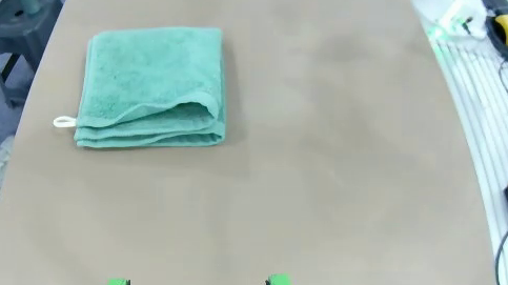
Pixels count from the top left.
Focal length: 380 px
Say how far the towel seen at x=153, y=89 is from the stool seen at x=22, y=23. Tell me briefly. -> Best guess: 103.7 centimetres.
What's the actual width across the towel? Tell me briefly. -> Approximately 17.1 centimetres.
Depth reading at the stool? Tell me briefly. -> The stool sits about 116.0 centimetres away.
